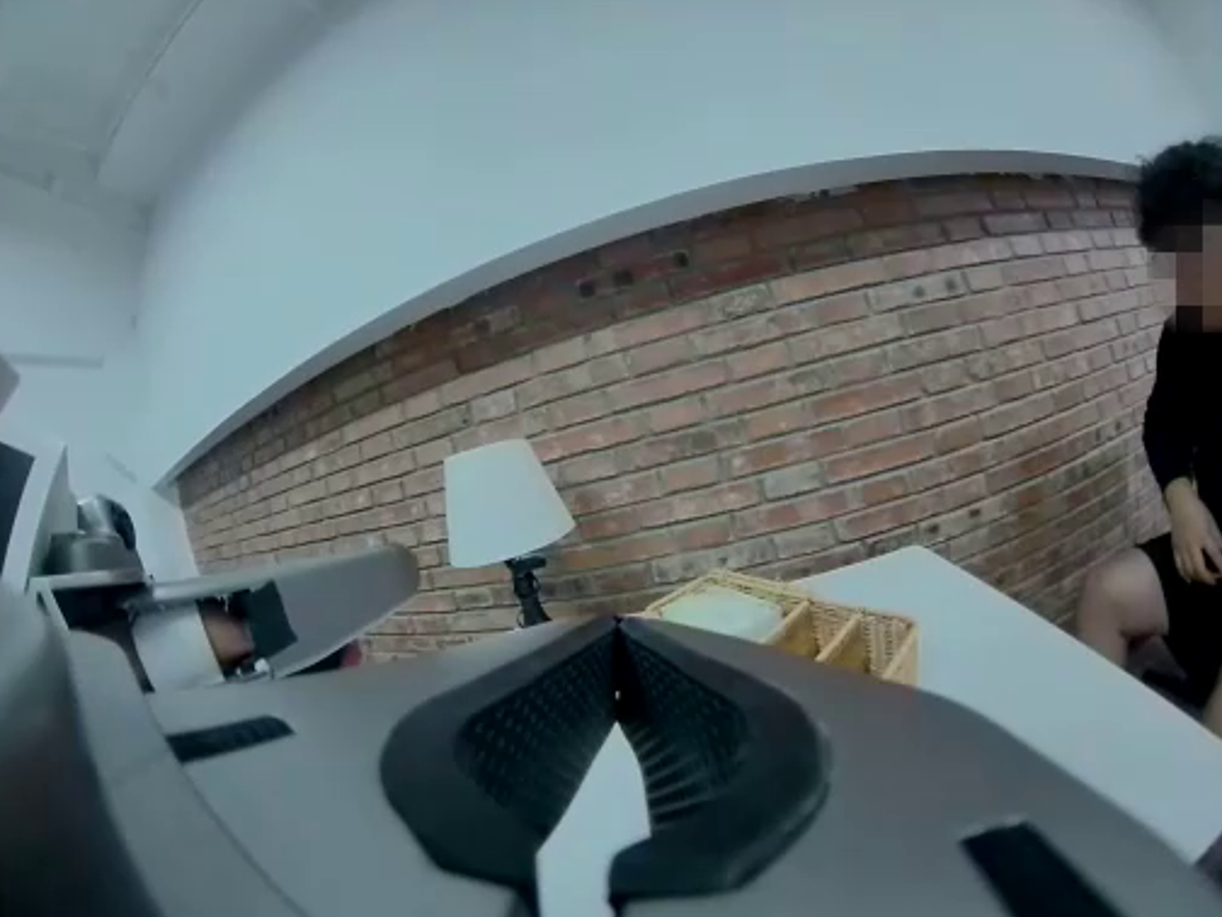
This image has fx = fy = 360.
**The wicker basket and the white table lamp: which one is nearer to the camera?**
the wicker basket

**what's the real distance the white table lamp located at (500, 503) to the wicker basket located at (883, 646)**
about 510 mm

